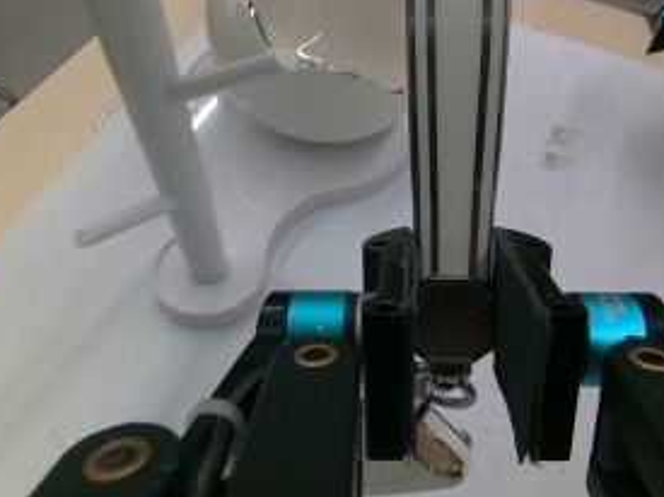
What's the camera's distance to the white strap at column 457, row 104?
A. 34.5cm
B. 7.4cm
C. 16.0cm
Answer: B. 7.4cm
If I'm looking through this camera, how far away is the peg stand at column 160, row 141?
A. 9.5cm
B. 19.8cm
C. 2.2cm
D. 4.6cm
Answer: B. 19.8cm
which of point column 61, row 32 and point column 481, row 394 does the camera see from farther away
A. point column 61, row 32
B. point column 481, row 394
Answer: A. point column 61, row 32
